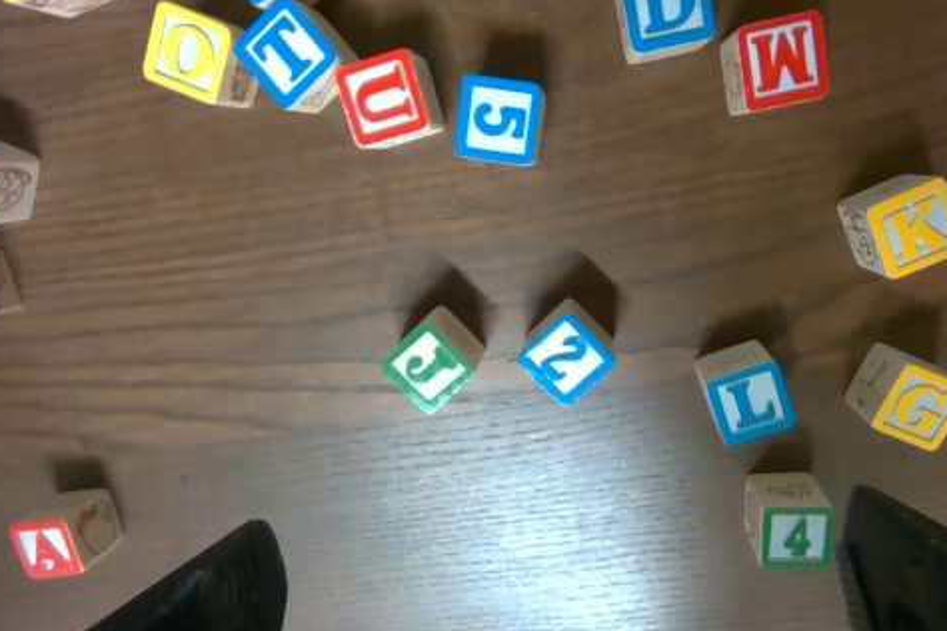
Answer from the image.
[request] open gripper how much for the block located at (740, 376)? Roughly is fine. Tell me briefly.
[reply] Probably around 3 cm.
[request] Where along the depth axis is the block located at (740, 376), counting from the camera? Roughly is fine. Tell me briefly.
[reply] Somewhere near 26 cm.
